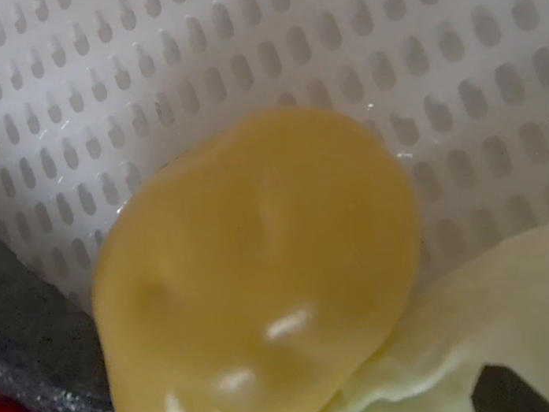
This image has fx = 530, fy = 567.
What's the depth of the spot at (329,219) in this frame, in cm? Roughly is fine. About 11 centimeters from the camera.
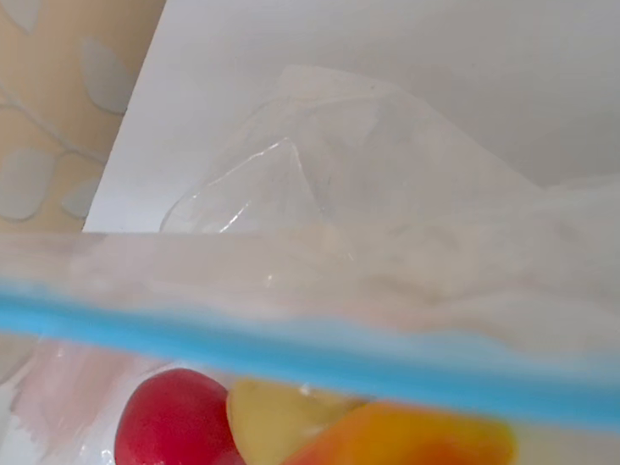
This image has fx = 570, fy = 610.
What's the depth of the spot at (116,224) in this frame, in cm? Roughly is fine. About 40 centimeters from the camera.
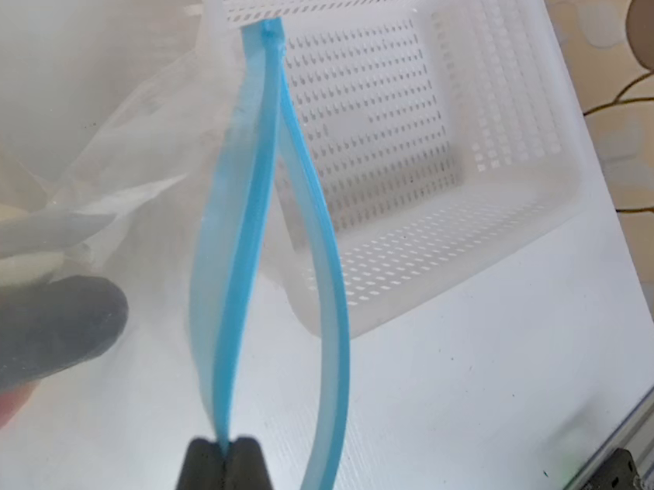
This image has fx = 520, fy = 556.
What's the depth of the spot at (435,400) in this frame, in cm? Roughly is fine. About 53 centimeters from the camera.
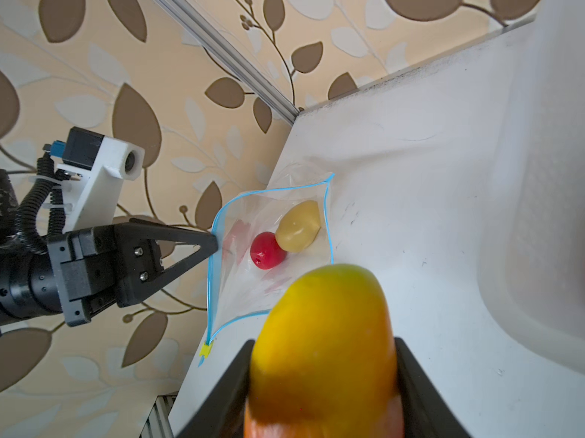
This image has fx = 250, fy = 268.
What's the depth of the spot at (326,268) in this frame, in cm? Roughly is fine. About 9 centimeters from the camera.
